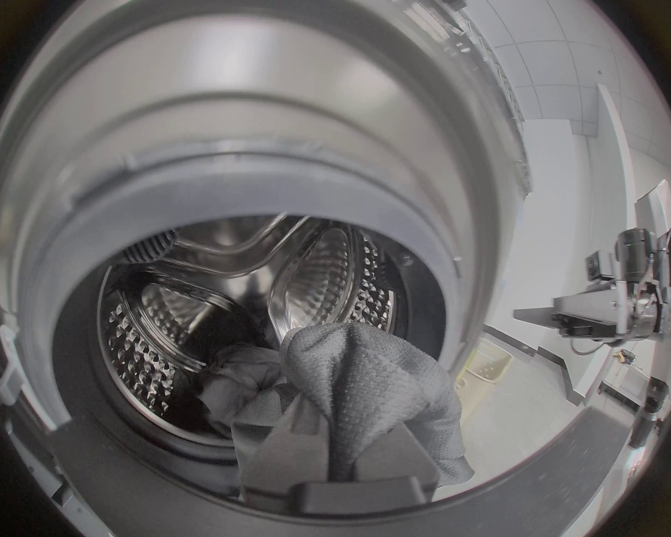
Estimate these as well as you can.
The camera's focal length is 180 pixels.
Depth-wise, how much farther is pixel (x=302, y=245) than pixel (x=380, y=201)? 28.7 cm.
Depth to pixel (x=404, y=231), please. 7.2 cm.
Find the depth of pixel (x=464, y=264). 12.4 cm.
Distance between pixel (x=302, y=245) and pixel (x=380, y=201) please 29.8 cm.
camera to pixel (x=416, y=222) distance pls 7.4 cm.
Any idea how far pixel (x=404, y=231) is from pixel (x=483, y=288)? 16.2 cm.
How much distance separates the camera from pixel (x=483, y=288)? 16.2 cm.
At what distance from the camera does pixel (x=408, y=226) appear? 7.2 cm.
